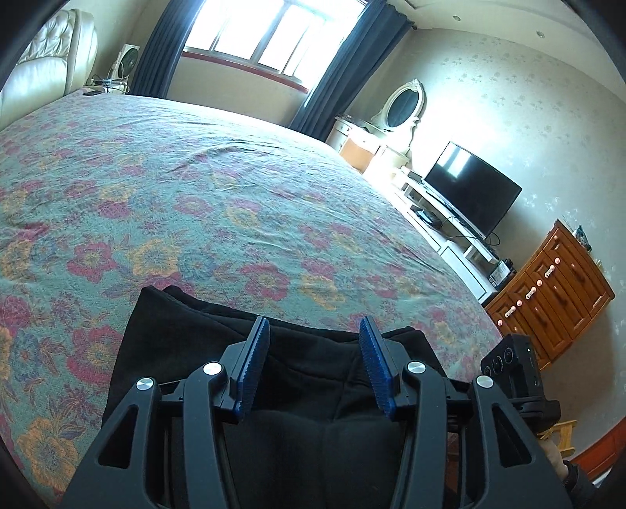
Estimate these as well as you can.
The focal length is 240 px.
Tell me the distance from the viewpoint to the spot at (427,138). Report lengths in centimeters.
Maybe 219 centimeters.
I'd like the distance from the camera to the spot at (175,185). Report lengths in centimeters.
About 42 centimeters.
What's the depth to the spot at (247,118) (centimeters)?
Maybe 128 centimeters.
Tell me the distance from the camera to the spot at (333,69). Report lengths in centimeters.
Depth: 238 centimeters.
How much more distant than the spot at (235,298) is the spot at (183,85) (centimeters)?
About 171 centimeters.
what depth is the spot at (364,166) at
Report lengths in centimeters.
The spot at (364,166) sits about 248 centimeters away.
